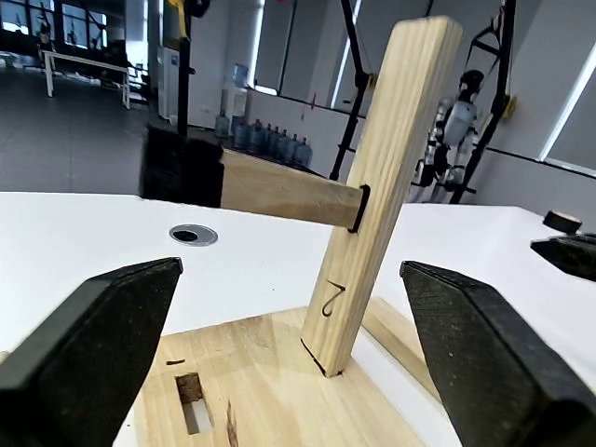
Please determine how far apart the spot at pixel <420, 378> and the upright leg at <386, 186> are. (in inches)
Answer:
7 inches
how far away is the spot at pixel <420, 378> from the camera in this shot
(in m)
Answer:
0.23 meters
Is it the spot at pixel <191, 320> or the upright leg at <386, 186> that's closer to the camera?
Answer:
the upright leg at <386, 186>
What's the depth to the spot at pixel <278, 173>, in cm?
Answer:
14 centimeters
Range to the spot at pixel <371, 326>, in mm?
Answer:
275 millimeters
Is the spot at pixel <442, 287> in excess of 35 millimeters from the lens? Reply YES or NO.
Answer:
YES
